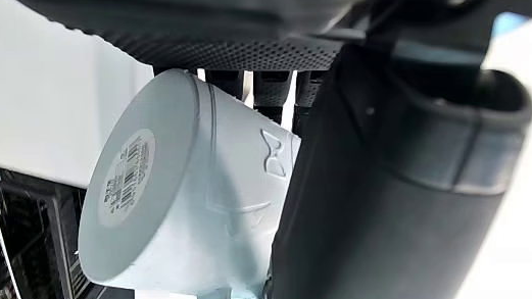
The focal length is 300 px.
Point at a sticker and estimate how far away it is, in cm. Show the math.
Location: (129, 172)
Edge pixels: (109, 226), (145, 130)
Apparent span = √((145 − 109)² + (226 − 130)²) = 103 px
True span ≈ 3.1 cm
Distance = focal length × true span / apparent span = 300 × 3.1 / 103 = 9.0 cm
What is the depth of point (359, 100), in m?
0.045
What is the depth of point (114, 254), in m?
0.083
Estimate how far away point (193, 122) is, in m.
0.077
